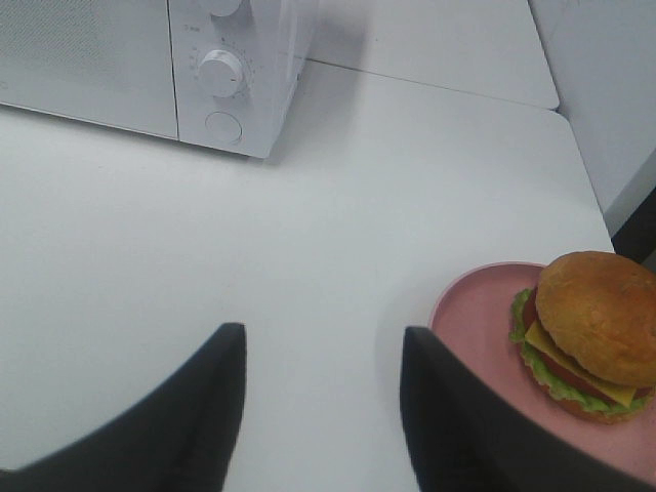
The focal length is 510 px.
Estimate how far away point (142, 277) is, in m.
0.43
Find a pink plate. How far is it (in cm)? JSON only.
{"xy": [469, 320], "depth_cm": 42.6}
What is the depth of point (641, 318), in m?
0.36
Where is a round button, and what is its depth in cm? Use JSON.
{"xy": [223, 127], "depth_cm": 49.9}
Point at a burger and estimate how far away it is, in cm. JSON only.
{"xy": [584, 325], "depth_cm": 36.4}
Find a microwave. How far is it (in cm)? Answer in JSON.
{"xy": [199, 72], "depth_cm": 43.8}
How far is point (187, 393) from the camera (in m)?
0.09
